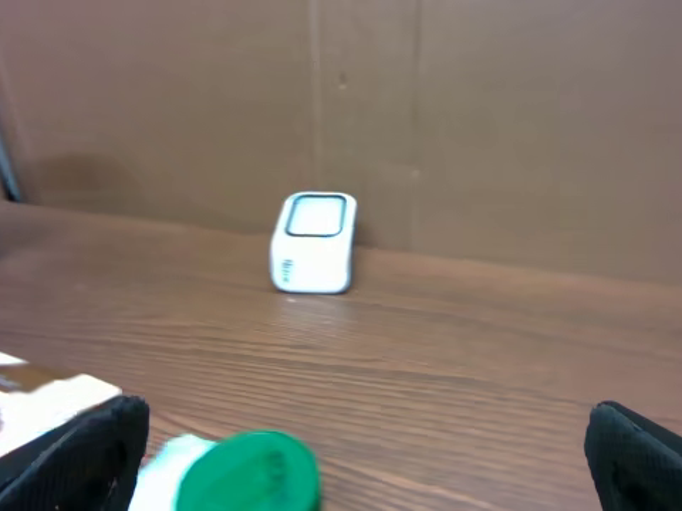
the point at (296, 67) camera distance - 24.4 inches.
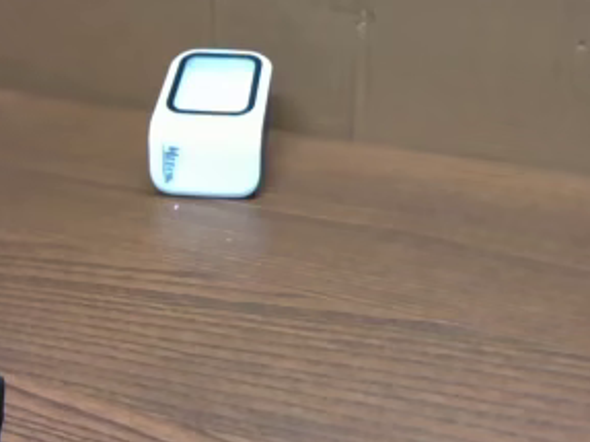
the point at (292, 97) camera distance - 25.8 inches.
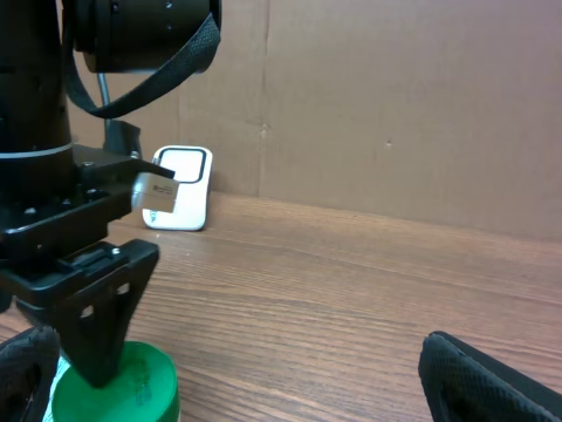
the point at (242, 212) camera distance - 23.6 inches.
